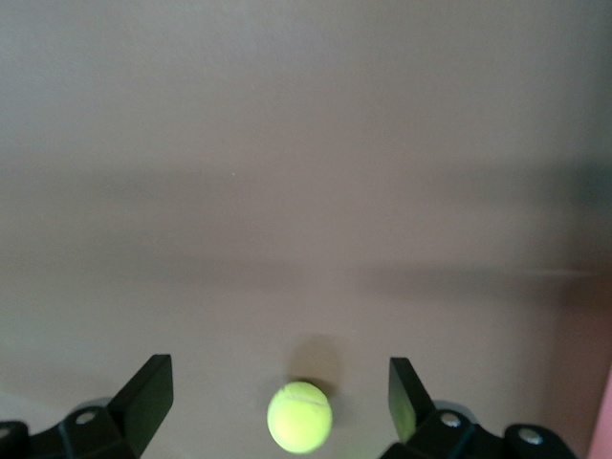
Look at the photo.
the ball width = 70 mm
